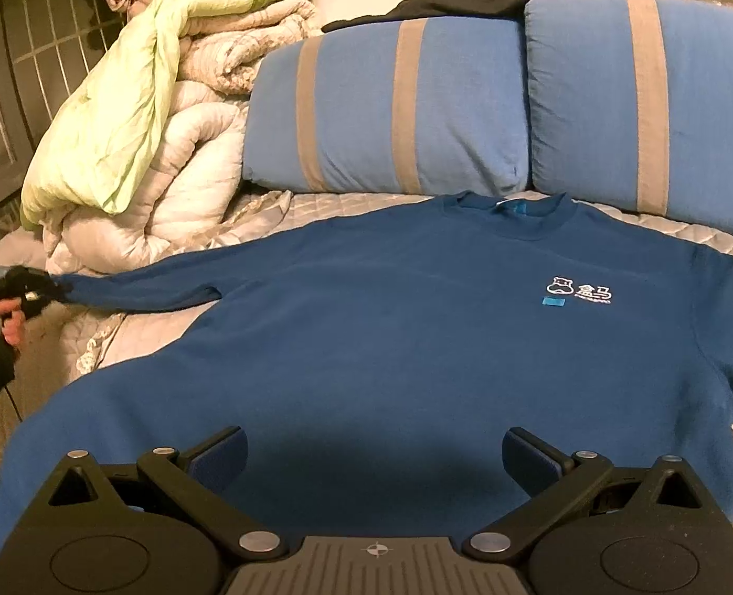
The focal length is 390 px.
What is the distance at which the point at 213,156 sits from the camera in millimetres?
738

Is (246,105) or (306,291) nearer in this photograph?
(306,291)

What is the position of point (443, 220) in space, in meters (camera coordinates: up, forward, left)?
(0.100, 0.494, -0.098)

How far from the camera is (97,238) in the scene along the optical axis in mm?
625

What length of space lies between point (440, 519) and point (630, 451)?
0.367ft

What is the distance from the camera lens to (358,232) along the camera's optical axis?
529 millimetres

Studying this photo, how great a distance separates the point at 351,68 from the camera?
0.625 metres

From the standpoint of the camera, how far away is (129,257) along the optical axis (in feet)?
2.118

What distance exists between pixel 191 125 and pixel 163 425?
654 mm

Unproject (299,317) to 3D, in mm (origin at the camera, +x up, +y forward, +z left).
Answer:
(-19, 367, 63)

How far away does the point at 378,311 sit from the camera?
34.2 centimetres

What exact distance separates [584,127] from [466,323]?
1.224ft

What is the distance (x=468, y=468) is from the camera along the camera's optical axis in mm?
193

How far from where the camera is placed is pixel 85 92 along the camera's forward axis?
1.820 feet

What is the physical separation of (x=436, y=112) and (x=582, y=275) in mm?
372

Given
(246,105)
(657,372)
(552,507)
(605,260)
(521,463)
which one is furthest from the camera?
(246,105)

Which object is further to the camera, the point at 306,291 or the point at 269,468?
the point at 306,291
